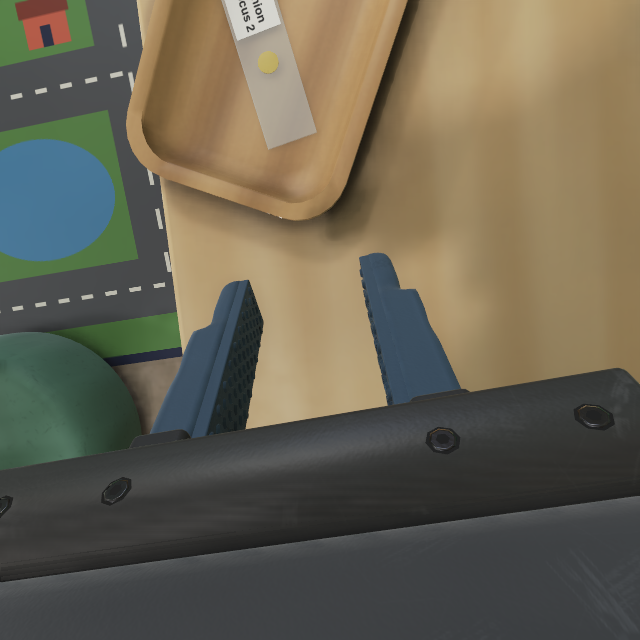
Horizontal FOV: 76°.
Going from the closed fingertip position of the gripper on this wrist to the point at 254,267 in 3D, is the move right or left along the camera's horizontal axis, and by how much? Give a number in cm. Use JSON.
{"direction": "left", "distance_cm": 3.0}

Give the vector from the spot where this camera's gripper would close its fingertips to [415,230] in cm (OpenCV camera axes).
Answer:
(5.2, -3.4, 5.0)

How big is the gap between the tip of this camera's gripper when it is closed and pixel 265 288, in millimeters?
65

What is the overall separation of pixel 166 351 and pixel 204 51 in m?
0.91

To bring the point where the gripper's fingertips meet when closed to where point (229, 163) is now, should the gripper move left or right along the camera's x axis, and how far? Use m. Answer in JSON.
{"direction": "left", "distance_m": 0.040}

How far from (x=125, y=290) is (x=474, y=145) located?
3.220 ft

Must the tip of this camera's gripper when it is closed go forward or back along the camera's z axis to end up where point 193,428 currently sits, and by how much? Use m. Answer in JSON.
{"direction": "back", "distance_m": 0.063}

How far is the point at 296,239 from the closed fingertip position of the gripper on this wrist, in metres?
0.06

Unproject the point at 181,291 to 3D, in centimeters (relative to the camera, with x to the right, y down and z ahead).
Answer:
(-7.3, -1.5, 21.5)

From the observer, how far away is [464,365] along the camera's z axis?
8.23 inches

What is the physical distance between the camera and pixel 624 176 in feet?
0.63

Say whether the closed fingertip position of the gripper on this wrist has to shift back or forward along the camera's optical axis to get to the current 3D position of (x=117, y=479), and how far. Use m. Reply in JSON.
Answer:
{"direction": "back", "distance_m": 0.087}

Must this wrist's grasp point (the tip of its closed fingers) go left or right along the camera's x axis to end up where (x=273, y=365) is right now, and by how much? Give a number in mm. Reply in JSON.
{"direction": "left", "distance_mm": 21}

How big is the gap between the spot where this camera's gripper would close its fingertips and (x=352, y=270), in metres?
0.06

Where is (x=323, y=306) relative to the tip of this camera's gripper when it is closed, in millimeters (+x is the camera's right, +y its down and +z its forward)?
(6, 4, 58)

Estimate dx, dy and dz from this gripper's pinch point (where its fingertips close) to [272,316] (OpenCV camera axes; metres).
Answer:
(-0.021, 0.009, 0.061)

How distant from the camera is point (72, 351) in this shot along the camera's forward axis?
954 mm

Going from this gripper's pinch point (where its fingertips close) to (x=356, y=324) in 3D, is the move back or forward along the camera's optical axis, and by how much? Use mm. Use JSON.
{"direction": "forward", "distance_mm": 58}

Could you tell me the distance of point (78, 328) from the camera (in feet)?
3.37

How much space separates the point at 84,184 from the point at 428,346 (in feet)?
3.66
